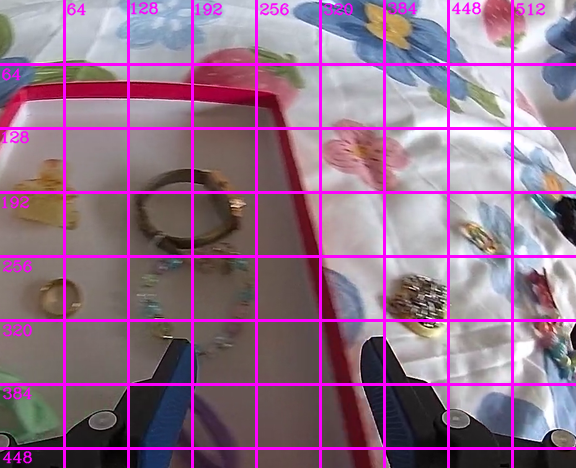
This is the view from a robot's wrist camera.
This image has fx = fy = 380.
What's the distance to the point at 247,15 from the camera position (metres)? 0.388 metres.
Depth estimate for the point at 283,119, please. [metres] 0.278 metres.
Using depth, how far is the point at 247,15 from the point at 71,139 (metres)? 0.256 metres.
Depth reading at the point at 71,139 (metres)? 0.245 metres.
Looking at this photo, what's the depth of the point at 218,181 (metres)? 0.227 metres.
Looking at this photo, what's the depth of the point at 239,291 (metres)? 0.210 metres.
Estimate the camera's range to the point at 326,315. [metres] 0.192 metres.
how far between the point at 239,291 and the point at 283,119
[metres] 0.137 metres.
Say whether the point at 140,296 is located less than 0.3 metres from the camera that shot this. Yes.
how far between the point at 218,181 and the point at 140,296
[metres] 0.082 metres.
